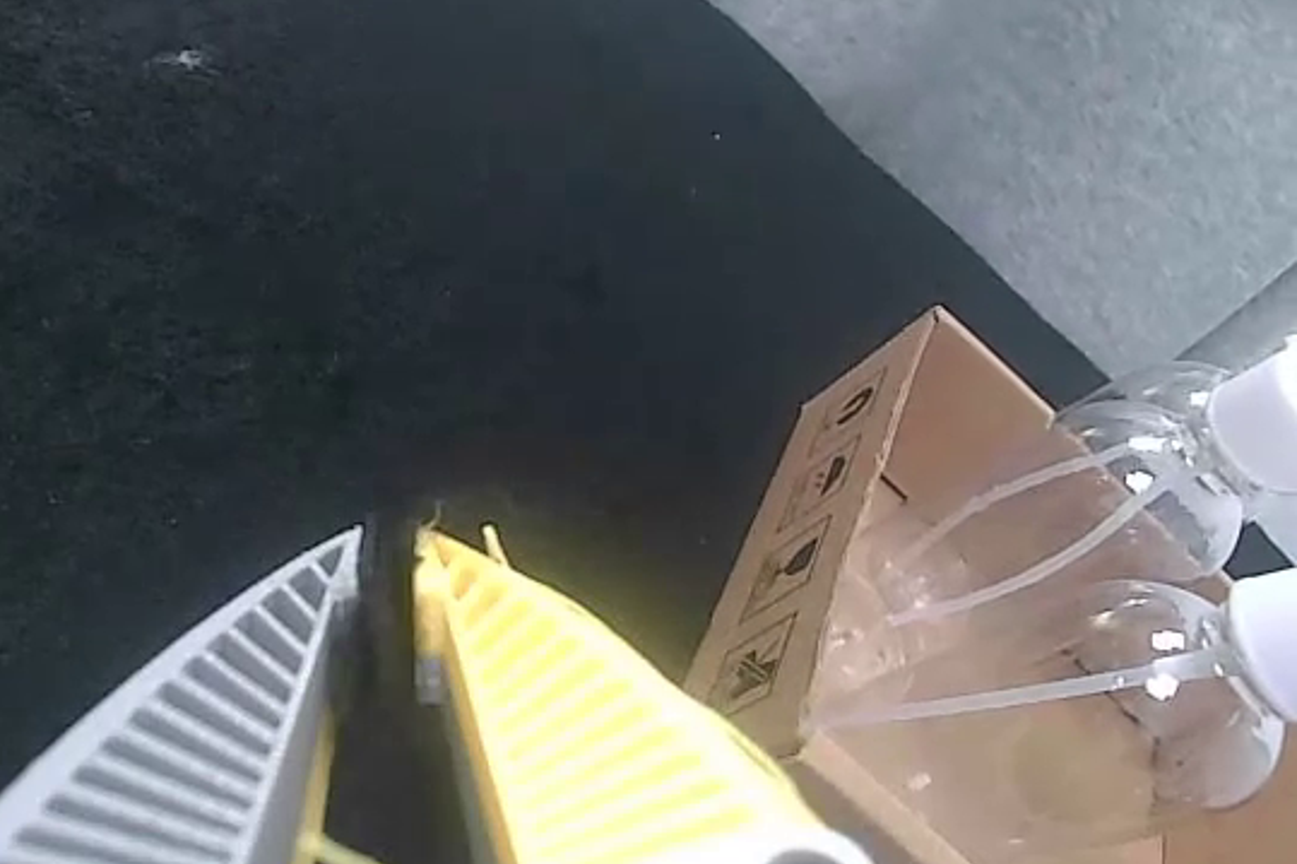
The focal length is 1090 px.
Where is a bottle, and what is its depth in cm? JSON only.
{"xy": [1100, 718], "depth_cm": 20.3}
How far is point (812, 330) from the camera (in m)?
0.350
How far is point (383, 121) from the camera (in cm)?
29.4
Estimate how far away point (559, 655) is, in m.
0.114
